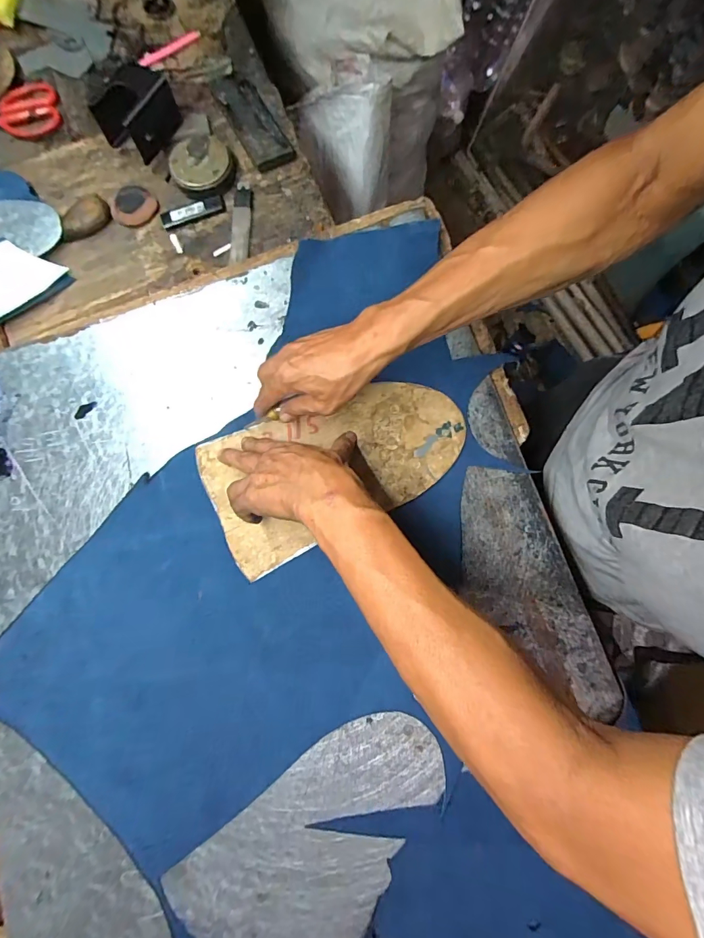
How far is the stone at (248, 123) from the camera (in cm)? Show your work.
Edges: (222, 77), (279, 167)
True size parallel to the image plane: about 14.1 cm
Size in pixels = sqrt((279 - 222)^2 + (167 - 77)^2) = 107 px
Focal length: about 400 px
Depth = focal length * true size / size in pixels = 400 * 14.1 / 107 = 52.7 cm
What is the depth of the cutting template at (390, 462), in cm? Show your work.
Edges: (217, 518), (464, 417)
True size parallel to the image plane: about 29.3 cm
Size in pixels = sqrt((464 - 217)^2 + (518 - 417)^2) = 267 px
Depth = focal length * true size / size in pixels = 400 * 29.3 / 267 = 43.9 cm
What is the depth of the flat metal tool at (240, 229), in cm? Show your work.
Edges: (243, 185), (238, 262)
True size parallel to the image plane: about 9.9 cm
Size in pixels = sqrt((243 - 238)^2 + (262 - 185)^2) = 77 px
Depth = focal length * true size / size in pixels = 400 * 9.9 / 77 = 51.4 cm
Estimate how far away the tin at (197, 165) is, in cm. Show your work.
Edges: (168, 165), (235, 165)
True size parallel to the image plane: about 8.5 cm
Size in pixels = 235 - 168 = 67 px
Depth = focal length * true size / size in pixels = 400 * 8.5 / 67 = 50.7 cm
